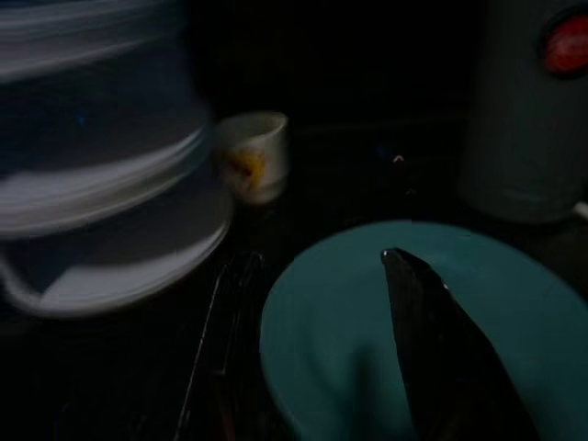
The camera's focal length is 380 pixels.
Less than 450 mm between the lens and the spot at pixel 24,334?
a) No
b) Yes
b) Yes
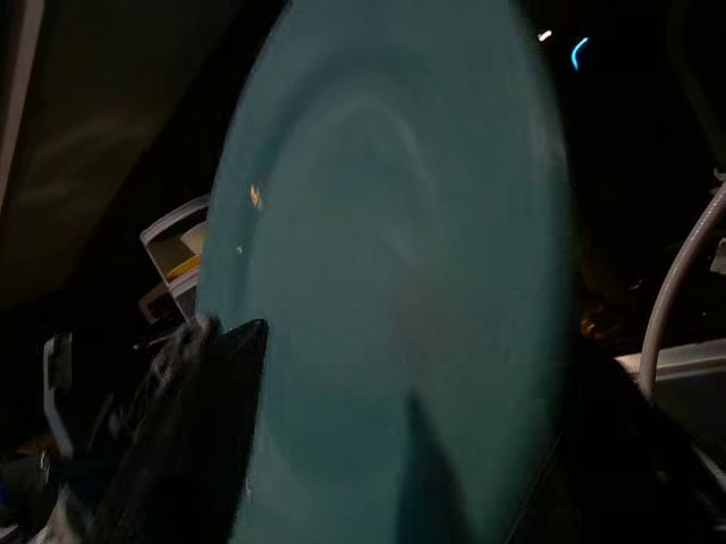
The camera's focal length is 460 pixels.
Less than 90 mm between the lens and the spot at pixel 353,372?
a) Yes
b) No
b) No
